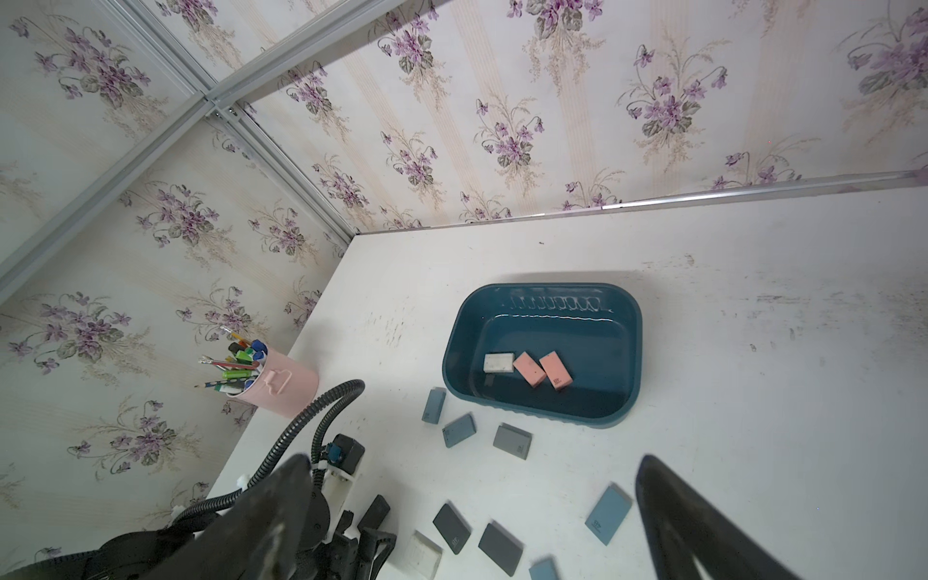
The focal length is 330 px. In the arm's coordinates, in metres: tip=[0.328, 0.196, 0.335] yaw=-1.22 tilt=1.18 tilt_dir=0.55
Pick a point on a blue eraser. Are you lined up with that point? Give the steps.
Blue eraser: pixel (604, 520)
Spot straight below the gripper: (606, 542)
Gap right in the picture: about 0.002 m
Gap up in the picture: about 0.017 m
Picture right, in the arm's axes = (cos(yaw), sin(yaw)) = (cos(-1.22), sin(-1.22)) = (0.344, -0.939)
Picture up, in the arm's axes = (-sin(yaw), cos(yaw)) = (0.939, 0.344)
Move = gap right * picture right + gap up * picture up = 0.002 * (0.344, -0.939) + 0.017 * (0.939, 0.344) = (0.017, 0.004) m
New position = tip + move = (0.328, 0.196) + (0.017, 0.004) = (0.345, 0.200) m
Distance to move = sqrt(0.017^2 + 0.004^2) = 0.017 m
Lined up (within 0.02 m)? 0.017 < 0.02, so yes
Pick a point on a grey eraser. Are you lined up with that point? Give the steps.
Grey eraser: pixel (514, 440)
Spot straight below the gripper: (606, 542)
Gap right in the picture: about -0.086 m
Gap up in the picture: about 0.099 m
Picture right, in the arm's axes = (cos(yaw), sin(yaw)) = (cos(-1.22), sin(-1.22)) = (0.344, -0.939)
Picture up, in the arm's axes = (-sin(yaw), cos(yaw)) = (0.939, 0.344)
Move = gap right * picture right + gap up * picture up = -0.086 * (0.344, -0.939) + 0.099 * (0.939, 0.344) = (0.063, 0.115) m
New position = tip + move = (0.328, 0.196) + (0.063, 0.115) = (0.391, 0.311) m
Distance to move = sqrt(0.063^2 + 0.115^2) = 0.131 m
Lined up (within 0.02 m)? 0.131 >= 0.02, so no
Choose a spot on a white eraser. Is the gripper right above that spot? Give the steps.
White eraser: pixel (498, 361)
Spot straight below the gripper: (606, 542)
Gap right in the picture: about -0.100 m
Gap up in the picture: about 0.202 m
Picture right, in the arm's axes = (cos(yaw), sin(yaw)) = (cos(-1.22), sin(-1.22)) = (0.344, -0.939)
Picture up, in the arm's axes = (-sin(yaw), cos(yaw)) = (0.939, 0.344)
Move = gap right * picture right + gap up * picture up = -0.100 * (0.344, -0.939) + 0.202 * (0.939, 0.344) = (0.155, 0.163) m
New position = tip + move = (0.328, 0.196) + (0.155, 0.163) = (0.483, 0.359) m
Distance to move = sqrt(0.155^2 + 0.163^2) = 0.225 m
Lined up (within 0.02 m)? 0.225 >= 0.02, so no
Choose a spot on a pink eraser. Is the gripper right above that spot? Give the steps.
Pink eraser: pixel (552, 365)
Spot straight below the gripper: (606, 542)
Gap right in the picture: about -0.024 m
Gap up in the picture: about 0.180 m
Picture right, in the arm's axes = (cos(yaw), sin(yaw)) = (cos(-1.22), sin(-1.22)) = (0.344, -0.939)
Picture up, in the arm's axes = (-sin(yaw), cos(yaw)) = (0.939, 0.344)
Move = gap right * picture right + gap up * picture up = -0.024 * (0.344, -0.939) + 0.180 * (0.939, 0.344) = (0.161, 0.084) m
New position = tip + move = (0.328, 0.196) + (0.161, 0.084) = (0.489, 0.280) m
Distance to move = sqrt(0.161^2 + 0.084^2) = 0.182 m
Lined up (within 0.02 m)? 0.182 >= 0.02, so no
